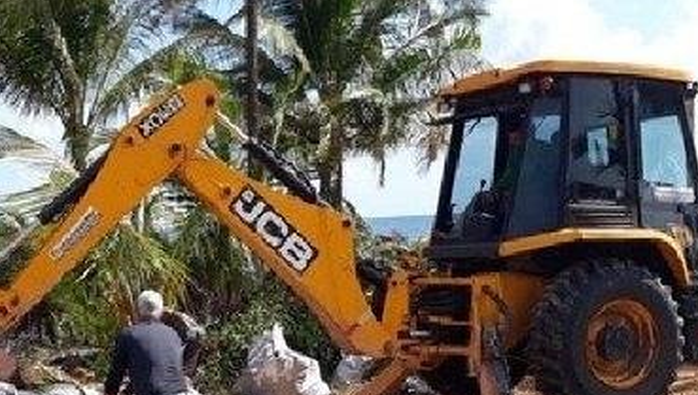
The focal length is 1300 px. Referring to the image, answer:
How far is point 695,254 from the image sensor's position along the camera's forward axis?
9.92 m

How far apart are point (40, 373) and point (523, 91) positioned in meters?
4.16

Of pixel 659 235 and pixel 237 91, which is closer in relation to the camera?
pixel 659 235

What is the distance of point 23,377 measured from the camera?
935 centimetres

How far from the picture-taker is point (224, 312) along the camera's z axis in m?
15.0

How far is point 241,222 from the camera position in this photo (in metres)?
8.94

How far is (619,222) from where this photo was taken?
9445 millimetres

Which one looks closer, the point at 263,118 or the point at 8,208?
the point at 8,208

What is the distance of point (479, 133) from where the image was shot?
995 centimetres

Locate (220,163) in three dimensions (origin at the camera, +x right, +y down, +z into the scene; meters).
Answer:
(-0.89, -0.24, 8.96)

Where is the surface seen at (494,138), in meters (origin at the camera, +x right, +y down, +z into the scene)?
(1.09, -0.44, 9.84)

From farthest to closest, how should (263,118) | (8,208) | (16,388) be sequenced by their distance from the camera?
(263,118) → (8,208) → (16,388)

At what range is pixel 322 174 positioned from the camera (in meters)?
20.5

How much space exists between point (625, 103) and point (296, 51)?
10692 millimetres

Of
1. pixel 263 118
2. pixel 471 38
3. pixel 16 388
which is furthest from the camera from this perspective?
pixel 471 38

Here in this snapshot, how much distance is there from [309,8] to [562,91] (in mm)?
11836

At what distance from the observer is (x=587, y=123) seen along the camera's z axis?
9.41 m

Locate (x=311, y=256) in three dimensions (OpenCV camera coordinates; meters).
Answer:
(-0.27, 0.41, 9.08)

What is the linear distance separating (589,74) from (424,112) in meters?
12.7

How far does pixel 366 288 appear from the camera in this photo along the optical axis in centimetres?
1032

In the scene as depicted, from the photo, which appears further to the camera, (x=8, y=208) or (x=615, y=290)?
(x=8, y=208)

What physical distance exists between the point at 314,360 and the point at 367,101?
8.27 metres

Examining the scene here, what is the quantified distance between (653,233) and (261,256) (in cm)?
282
